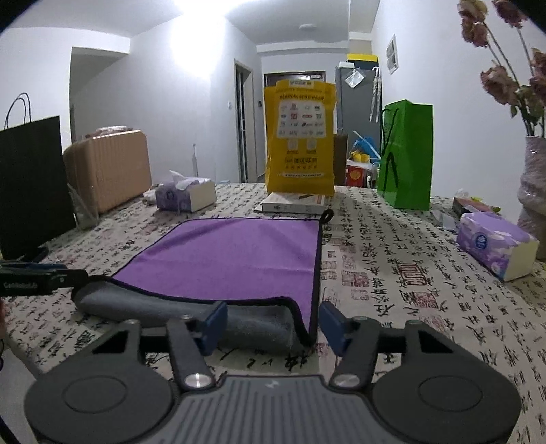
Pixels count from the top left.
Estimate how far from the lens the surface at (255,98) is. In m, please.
It's 3.977 m away.
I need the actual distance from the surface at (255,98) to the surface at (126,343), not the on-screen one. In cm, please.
I'd say 473.6 cm.
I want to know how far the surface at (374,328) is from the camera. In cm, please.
Estimated at 8.3 cm.
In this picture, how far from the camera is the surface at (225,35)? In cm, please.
Around 251.0 cm.
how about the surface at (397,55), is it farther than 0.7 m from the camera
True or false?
true
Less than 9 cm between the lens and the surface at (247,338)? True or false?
false
